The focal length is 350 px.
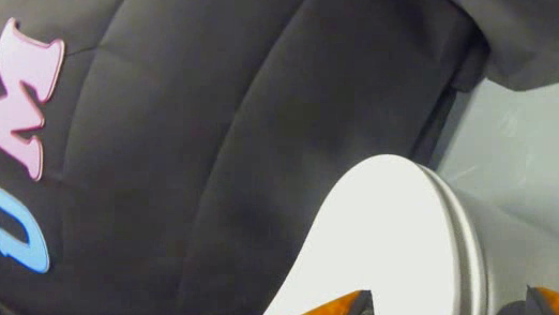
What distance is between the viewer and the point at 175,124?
0.700 meters

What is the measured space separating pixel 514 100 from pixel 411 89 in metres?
0.229

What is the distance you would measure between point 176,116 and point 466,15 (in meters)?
0.685

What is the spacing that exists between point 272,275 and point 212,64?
58.1 centimetres

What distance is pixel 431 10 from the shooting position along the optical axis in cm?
65.5

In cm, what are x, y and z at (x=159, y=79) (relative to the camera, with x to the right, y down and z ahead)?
(-25.7, -16.5, 66.4)

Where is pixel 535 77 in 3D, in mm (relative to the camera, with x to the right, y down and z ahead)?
(537, -212, 594)

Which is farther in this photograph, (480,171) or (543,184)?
(480,171)

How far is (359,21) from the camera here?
656 millimetres

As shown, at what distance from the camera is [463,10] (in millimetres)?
659

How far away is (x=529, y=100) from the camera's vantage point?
1.838ft

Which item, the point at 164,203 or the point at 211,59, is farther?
the point at 164,203

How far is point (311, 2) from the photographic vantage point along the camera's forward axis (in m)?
0.635

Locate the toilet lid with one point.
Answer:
[386,275]

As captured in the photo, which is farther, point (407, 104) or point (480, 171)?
point (407, 104)

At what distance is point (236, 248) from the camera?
0.826 meters

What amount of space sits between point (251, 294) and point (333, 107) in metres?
0.588

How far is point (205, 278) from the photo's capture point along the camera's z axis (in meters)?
0.852
